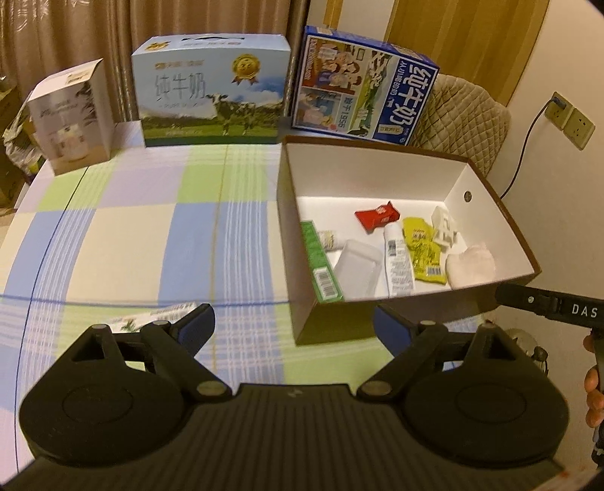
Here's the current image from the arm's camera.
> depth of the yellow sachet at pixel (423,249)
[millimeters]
Depth: 406 mm.
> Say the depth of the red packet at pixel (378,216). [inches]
16.8 in from the camera.
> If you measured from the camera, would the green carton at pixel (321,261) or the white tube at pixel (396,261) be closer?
The nearer one is the green carton.
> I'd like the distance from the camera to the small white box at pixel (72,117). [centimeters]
I'd estimate 34.3 cm.
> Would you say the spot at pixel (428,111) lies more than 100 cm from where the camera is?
No.
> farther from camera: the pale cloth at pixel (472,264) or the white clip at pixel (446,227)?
It's the white clip.
